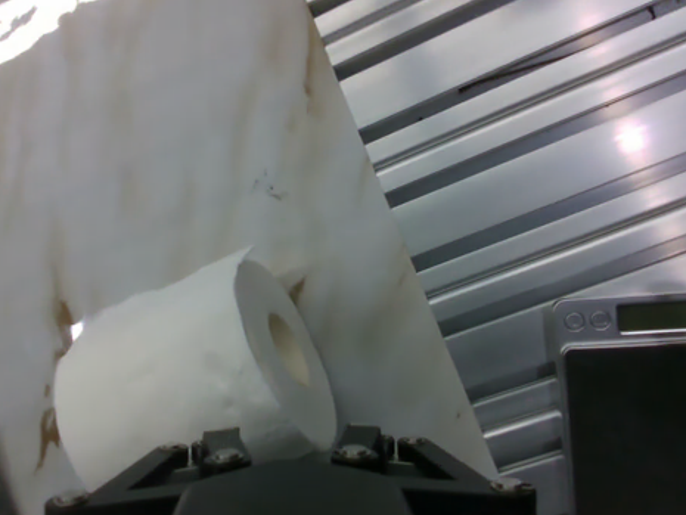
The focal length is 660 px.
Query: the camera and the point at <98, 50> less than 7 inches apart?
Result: Nope
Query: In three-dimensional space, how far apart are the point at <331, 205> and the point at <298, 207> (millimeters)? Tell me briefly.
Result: The distance of the point at <331, 205> from the point at <298, 207> is about 19 millimeters.
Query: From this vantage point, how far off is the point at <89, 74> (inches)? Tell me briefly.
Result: The range from the camera to the point at <89, 74> is 16 inches.
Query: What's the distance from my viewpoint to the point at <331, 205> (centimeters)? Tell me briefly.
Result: Seen from the camera, the point at <331, 205> lies at a depth of 39 centimeters.
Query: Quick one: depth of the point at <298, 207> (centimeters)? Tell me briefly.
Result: Along the camera's viewing axis, the point at <298, 207> is 39 centimeters out.
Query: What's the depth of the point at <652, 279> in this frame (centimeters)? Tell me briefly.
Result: Measured from the camera, the point at <652, 279> is 36 centimeters away.
